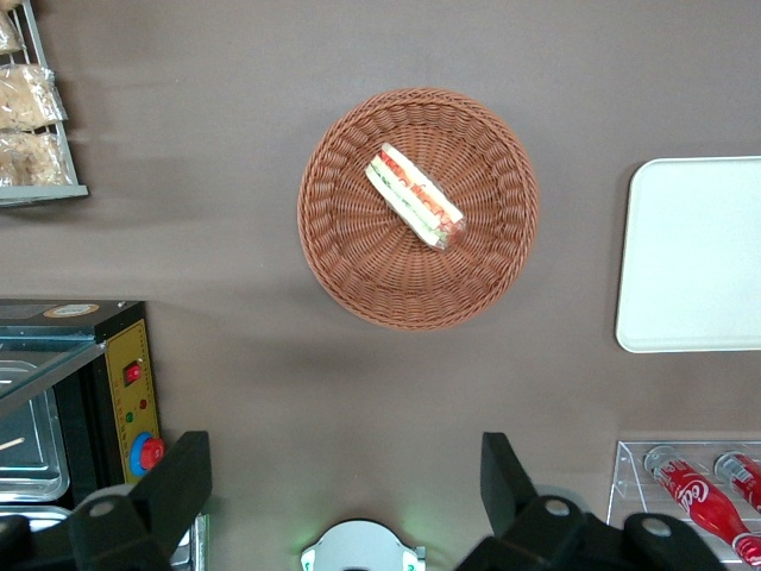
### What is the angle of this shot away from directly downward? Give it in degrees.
13°

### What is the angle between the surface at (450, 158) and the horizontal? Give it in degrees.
3°

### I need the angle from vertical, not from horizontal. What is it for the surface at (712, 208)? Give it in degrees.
89°

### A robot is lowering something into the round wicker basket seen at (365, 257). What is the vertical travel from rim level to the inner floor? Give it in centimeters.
5.1 cm

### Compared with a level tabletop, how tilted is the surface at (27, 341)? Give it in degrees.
19°

